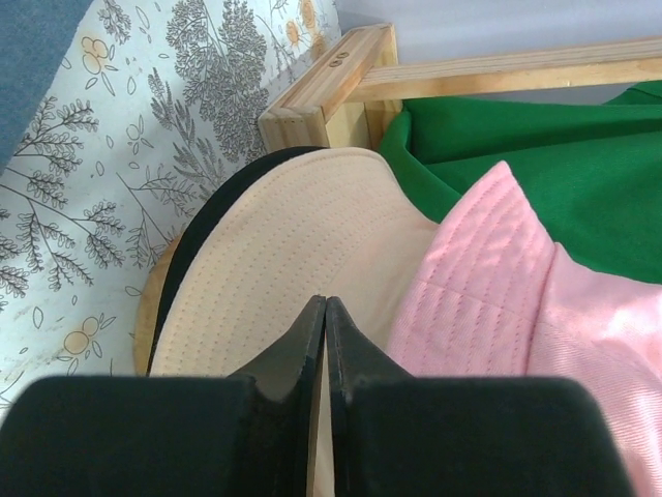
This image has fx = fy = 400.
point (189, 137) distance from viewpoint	25.3 cm
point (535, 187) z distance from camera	39.8 cm
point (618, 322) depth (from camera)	16.0 cm
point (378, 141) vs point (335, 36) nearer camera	point (335, 36)
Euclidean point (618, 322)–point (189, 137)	24.8 cm
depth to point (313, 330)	10.7 cm
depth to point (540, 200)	39.8 cm
